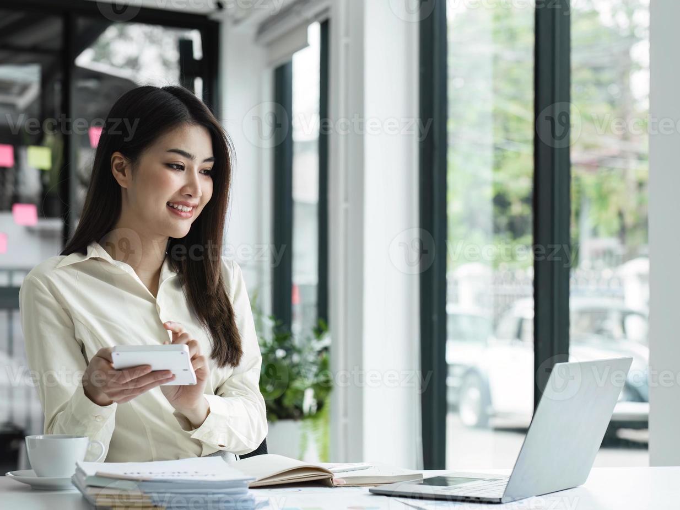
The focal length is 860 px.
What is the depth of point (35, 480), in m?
1.382
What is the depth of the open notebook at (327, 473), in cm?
143.5
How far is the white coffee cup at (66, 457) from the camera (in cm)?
140.2
